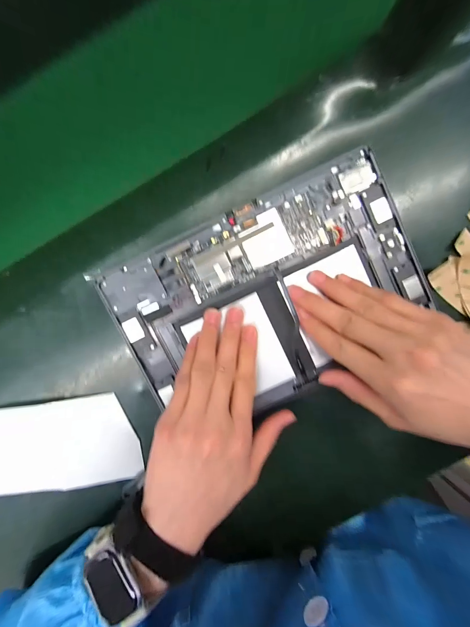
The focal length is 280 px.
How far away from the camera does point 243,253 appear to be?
24.3 centimetres

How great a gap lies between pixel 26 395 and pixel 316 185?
32.9cm

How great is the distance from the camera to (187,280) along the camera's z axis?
243mm

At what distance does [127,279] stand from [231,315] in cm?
9.3

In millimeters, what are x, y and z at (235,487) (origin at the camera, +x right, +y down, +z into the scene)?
(0, 134, 219)

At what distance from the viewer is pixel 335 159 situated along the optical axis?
231 mm

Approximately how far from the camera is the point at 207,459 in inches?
8.02

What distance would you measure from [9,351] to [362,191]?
0.351m

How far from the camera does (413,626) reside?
19.1 centimetres

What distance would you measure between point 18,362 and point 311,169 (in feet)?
1.043

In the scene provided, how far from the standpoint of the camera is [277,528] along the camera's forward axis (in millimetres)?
303

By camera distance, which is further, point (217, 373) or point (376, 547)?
point (376, 547)

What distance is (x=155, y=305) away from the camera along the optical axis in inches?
9.66

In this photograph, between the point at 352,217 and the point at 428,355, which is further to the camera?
the point at 352,217

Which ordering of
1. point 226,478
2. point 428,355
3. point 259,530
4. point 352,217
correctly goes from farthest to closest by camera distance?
point 259,530
point 352,217
point 226,478
point 428,355

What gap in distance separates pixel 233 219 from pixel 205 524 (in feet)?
0.775

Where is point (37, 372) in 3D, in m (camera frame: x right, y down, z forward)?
(-0.190, 0.056, 0.273)

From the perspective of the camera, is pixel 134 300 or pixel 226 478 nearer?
pixel 226 478

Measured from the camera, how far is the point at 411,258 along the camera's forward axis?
0.242 meters

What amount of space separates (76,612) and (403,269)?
362 mm

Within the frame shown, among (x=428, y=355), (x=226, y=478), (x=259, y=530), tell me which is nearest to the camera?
(x=428, y=355)

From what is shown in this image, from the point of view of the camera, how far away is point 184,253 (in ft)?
0.790

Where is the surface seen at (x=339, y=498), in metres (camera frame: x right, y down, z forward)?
(0.120, 0.212, 0.325)
